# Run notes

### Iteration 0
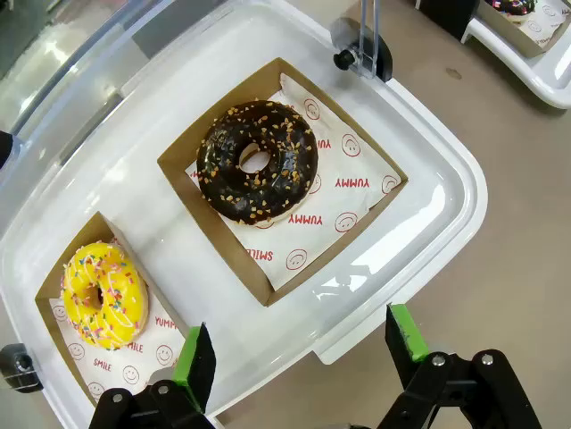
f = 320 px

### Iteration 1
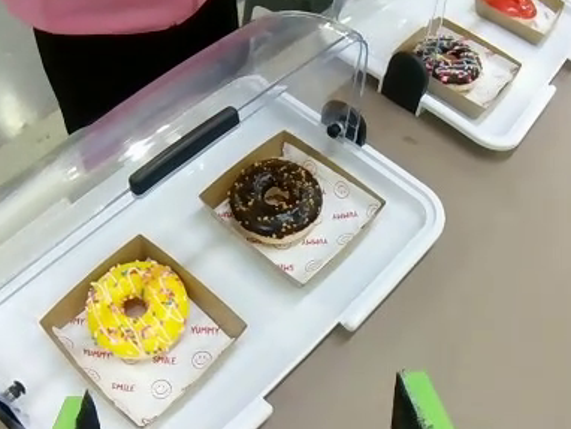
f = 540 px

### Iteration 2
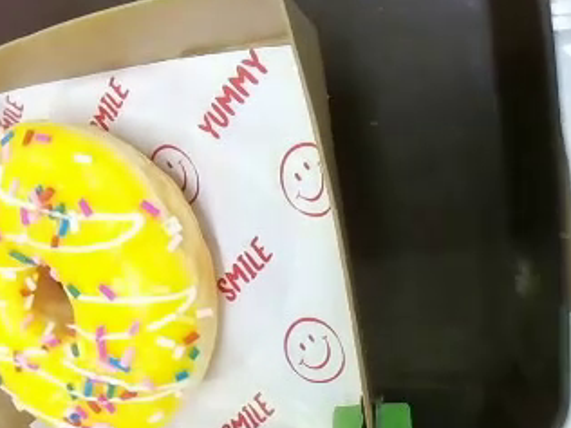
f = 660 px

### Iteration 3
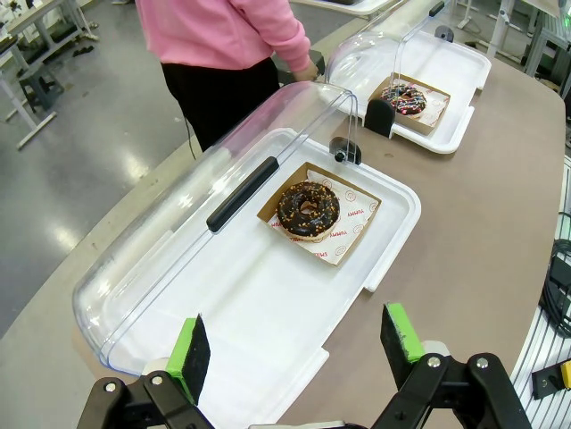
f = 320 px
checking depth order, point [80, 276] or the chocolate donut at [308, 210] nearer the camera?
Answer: The chocolate donut at [308, 210]
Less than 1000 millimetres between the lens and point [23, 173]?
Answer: No
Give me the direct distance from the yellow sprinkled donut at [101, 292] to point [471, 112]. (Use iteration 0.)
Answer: 358 millimetres
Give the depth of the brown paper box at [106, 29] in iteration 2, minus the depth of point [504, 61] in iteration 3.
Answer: -1957 millimetres
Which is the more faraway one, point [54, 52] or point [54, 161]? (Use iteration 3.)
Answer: Point [54, 52]
